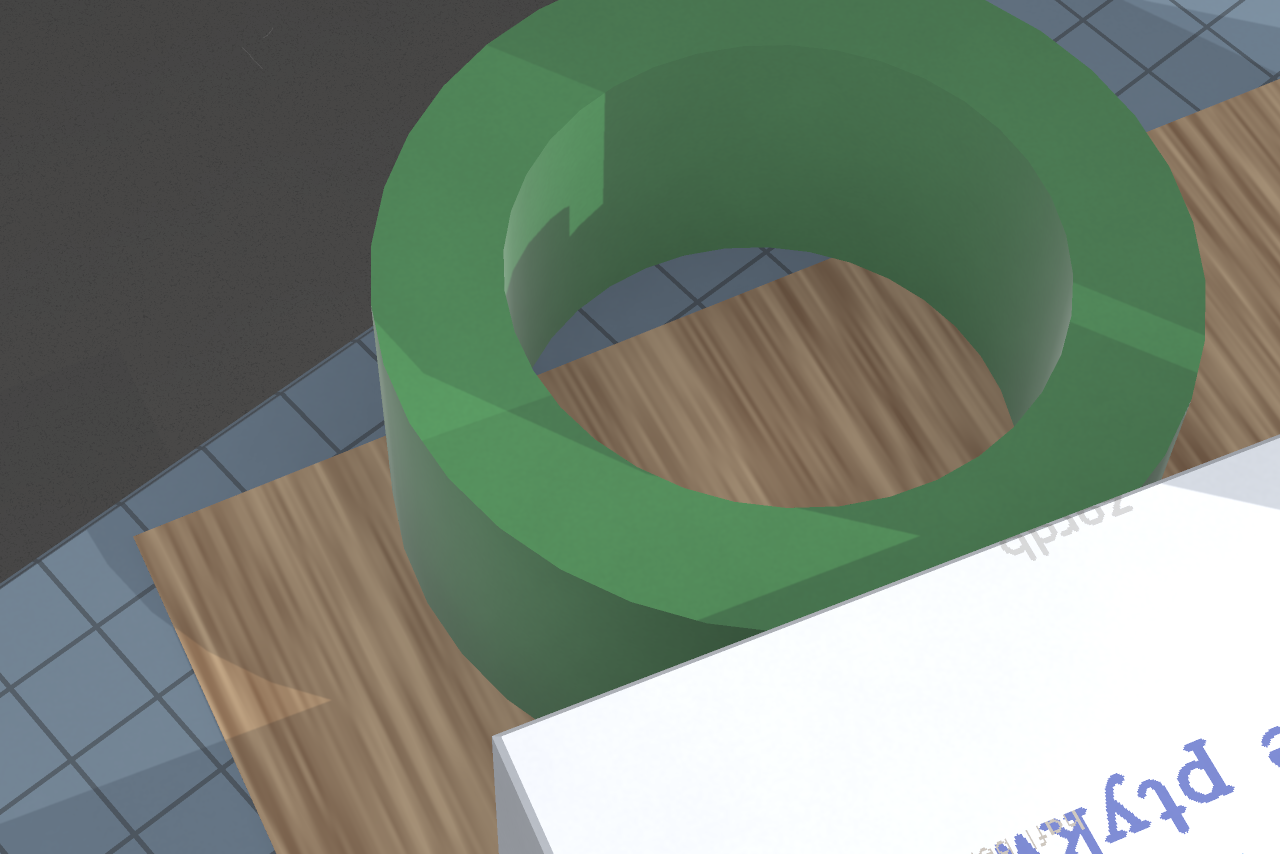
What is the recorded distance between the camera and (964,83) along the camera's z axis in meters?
0.357

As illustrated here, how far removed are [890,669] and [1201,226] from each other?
0.496 ft

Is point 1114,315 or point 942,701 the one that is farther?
point 1114,315

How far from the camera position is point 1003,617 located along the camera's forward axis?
28.3 centimetres

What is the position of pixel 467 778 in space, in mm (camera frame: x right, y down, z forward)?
(-24, 48, 351)

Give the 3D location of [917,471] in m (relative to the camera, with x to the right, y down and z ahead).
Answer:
(0.041, 0.007, 0.379)

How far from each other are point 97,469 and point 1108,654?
1.192 m

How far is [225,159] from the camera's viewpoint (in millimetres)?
1539

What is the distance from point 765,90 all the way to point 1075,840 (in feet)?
0.453

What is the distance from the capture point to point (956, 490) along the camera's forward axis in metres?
0.321

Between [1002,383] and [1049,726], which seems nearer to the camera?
[1049,726]

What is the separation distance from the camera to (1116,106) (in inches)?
13.98

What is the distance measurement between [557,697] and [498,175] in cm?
7.1

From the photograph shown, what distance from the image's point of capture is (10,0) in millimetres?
1602

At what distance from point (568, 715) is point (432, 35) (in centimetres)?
135.3

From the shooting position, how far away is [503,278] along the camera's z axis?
337mm

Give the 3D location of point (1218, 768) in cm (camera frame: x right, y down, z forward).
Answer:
(6.2, 3.7, 27.4)

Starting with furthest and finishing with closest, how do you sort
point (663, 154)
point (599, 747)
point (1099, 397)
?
point (663, 154) > point (1099, 397) > point (599, 747)

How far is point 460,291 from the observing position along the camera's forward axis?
336 mm

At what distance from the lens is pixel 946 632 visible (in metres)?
0.282

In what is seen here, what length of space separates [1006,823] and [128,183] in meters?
1.317

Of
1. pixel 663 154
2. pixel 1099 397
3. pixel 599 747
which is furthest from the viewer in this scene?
pixel 663 154
